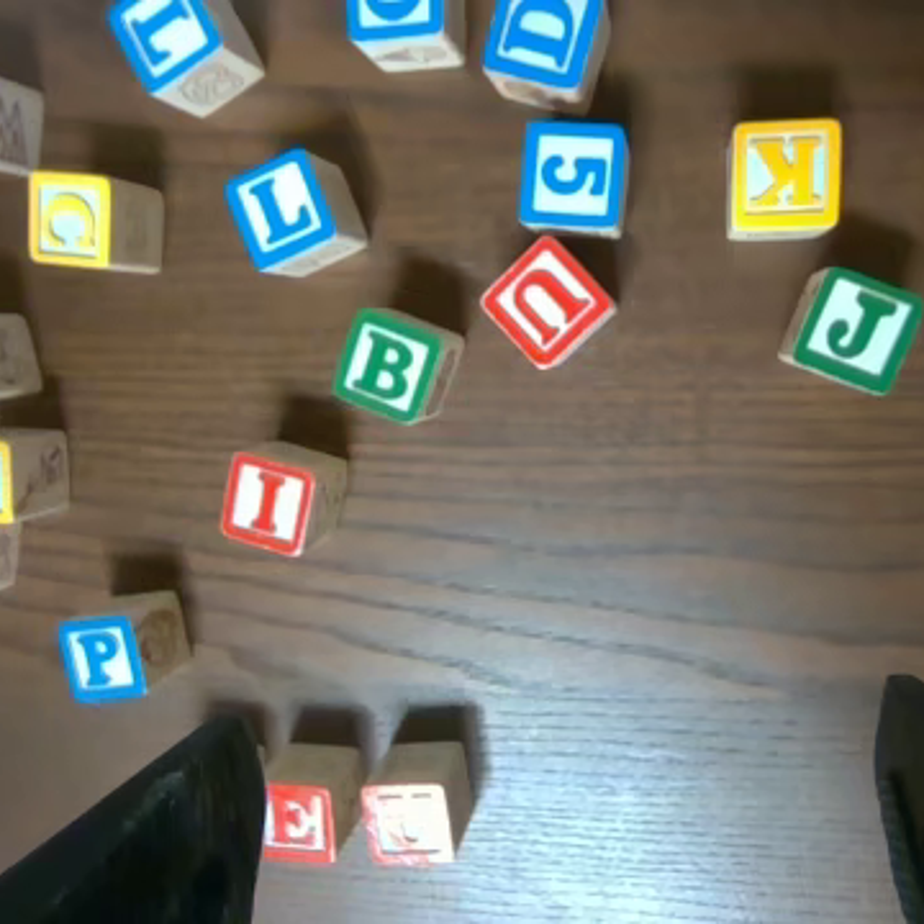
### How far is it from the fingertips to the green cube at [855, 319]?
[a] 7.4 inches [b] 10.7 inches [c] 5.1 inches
a

